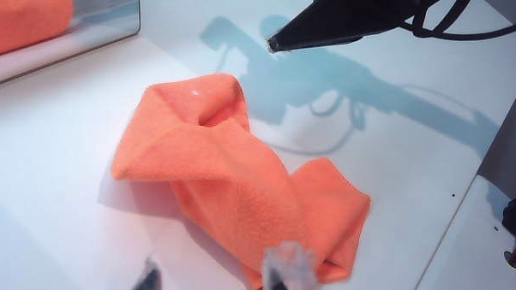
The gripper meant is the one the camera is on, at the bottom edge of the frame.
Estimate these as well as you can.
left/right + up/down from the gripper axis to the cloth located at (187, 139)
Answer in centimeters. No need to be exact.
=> Left: 3 centimeters, then down: 4 centimeters
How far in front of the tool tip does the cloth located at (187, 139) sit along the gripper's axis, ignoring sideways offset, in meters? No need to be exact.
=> 0.15 meters
